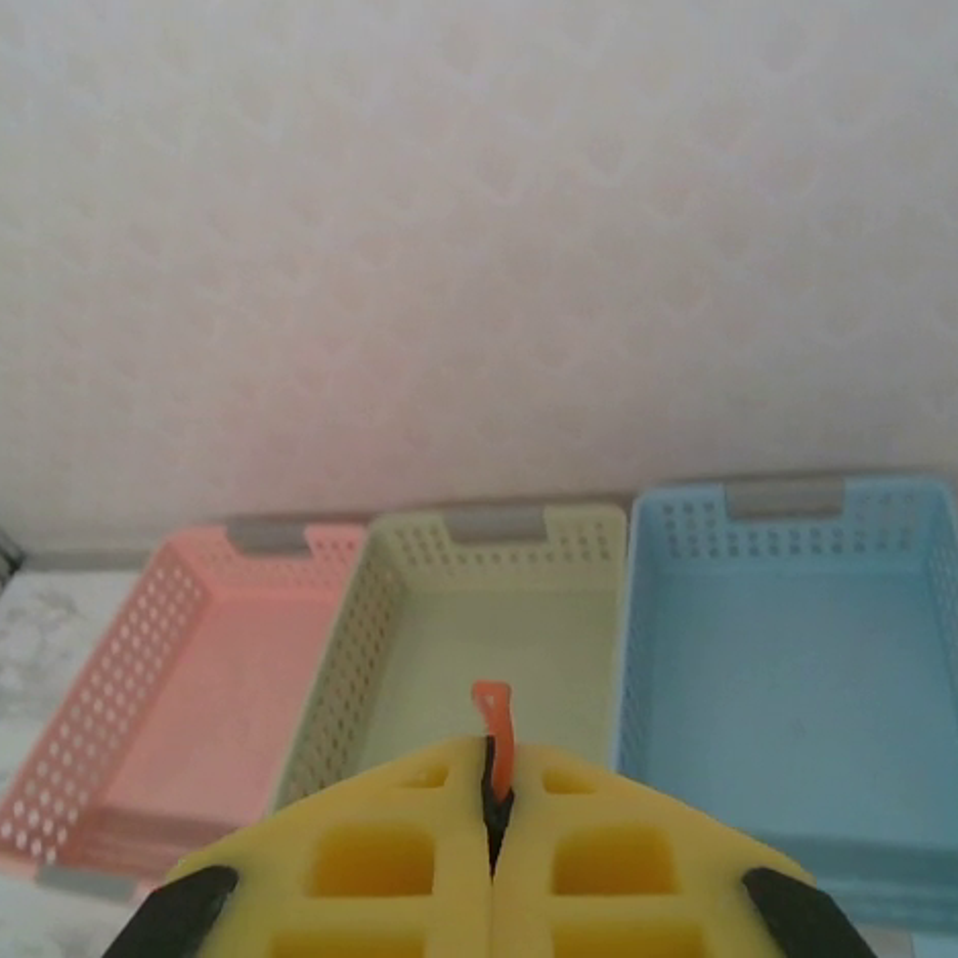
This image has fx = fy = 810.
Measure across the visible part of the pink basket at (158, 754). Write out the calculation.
Real span ≈ 29.6 cm
Edge pixels: (81, 890), (303, 529)
Span in pixels = √((303 - 81)² + (890 - 529)²) = 424 px
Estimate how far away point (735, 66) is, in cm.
41.1
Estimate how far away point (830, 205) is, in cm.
45.7
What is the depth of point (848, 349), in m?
0.526
